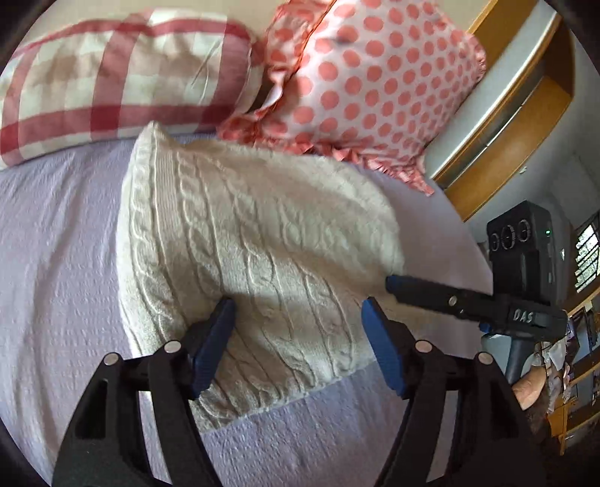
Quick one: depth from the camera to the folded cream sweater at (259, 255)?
0.129 m
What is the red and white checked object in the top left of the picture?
A pillow
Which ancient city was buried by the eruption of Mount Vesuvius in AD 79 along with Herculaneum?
Pompeii
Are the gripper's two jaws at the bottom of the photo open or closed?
Open
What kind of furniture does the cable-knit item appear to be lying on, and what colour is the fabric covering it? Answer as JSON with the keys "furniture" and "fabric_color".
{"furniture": "bed", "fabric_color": "light purple"}
